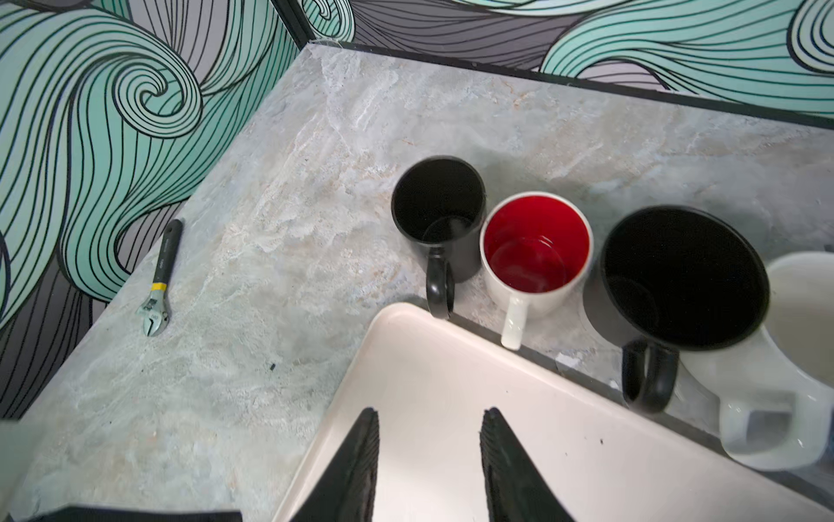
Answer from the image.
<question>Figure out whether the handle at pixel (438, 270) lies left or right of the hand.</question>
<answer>My answer: right.</answer>
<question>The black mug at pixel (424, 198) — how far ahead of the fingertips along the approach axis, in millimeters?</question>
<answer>Roughly 226 mm ahead of the tips.</answer>
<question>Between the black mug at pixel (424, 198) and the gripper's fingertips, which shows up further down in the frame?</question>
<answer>The gripper's fingertips are further down in the frame.</answer>
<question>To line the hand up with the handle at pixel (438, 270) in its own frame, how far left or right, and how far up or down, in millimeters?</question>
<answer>The gripper should go 11 mm right and 29 mm down.</answer>
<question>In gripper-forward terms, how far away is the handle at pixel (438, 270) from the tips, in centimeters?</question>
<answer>14.6 cm ahead.</answer>
